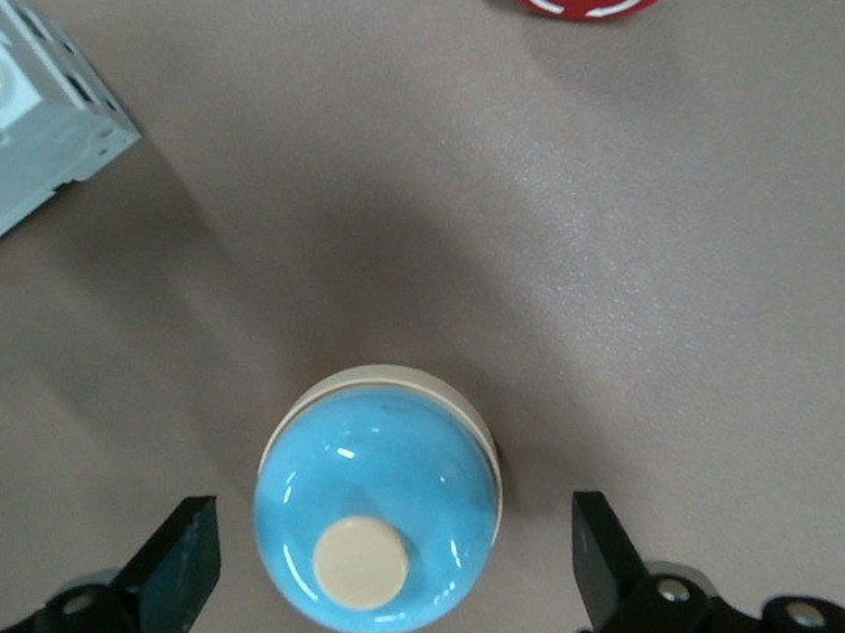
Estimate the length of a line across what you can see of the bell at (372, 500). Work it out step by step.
Real span: about 5.8 cm
Endpoints: (254, 500), (501, 500)
Span in the image = 501 - 254 = 247 px
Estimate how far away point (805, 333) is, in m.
0.155
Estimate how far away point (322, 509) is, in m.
0.129
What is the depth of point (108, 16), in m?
0.152
